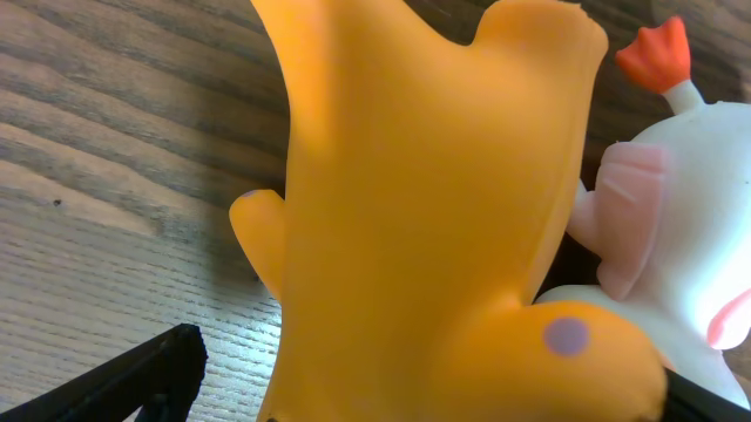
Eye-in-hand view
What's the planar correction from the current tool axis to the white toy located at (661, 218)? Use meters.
right: 0.067 m, then up: 0.032 m

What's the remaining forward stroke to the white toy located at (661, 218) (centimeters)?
about 0.8 cm

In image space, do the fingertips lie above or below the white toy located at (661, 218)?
below

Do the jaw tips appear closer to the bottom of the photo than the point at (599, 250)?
yes

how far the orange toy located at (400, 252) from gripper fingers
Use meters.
about 0.035 m

